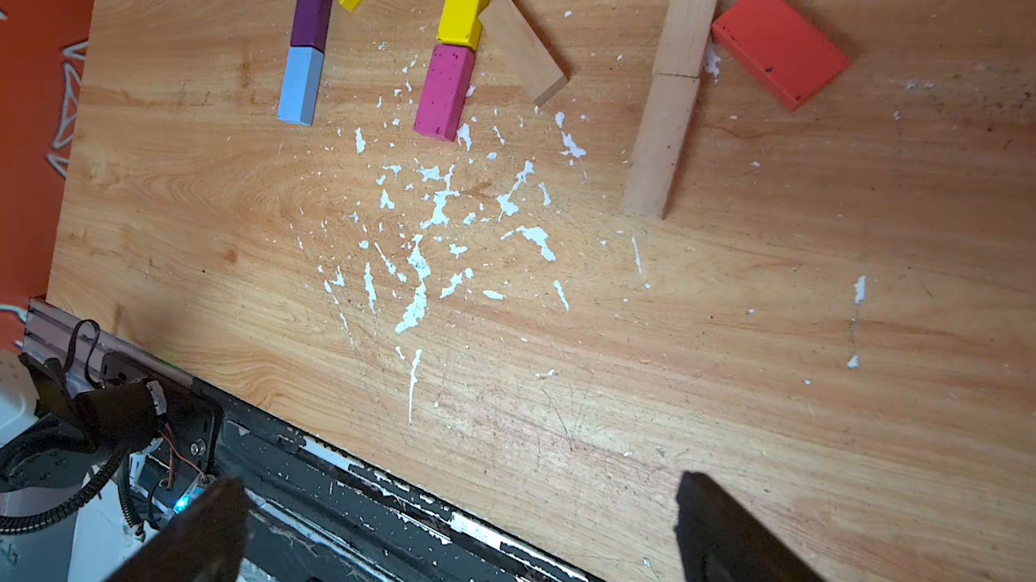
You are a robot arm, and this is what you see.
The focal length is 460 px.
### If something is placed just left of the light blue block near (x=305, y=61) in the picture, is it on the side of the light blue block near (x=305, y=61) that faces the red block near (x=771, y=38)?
no

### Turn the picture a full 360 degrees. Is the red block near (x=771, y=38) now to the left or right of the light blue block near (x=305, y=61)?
right

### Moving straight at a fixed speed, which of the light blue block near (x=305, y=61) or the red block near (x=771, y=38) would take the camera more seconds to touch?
the light blue block

